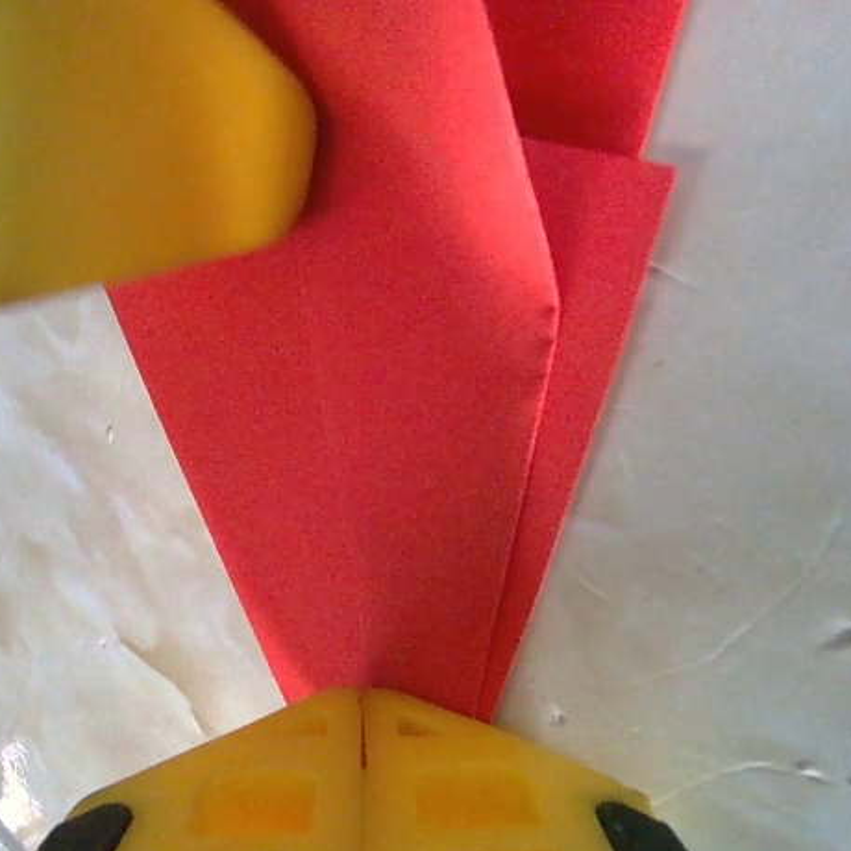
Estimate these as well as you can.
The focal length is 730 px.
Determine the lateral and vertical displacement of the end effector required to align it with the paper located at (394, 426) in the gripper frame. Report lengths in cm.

It's 0.4 centimeters right and 4.0 centimeters up.

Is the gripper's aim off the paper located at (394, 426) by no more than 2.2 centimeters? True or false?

false

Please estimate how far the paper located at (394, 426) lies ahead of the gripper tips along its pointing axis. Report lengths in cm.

0.6 centimeters ahead.

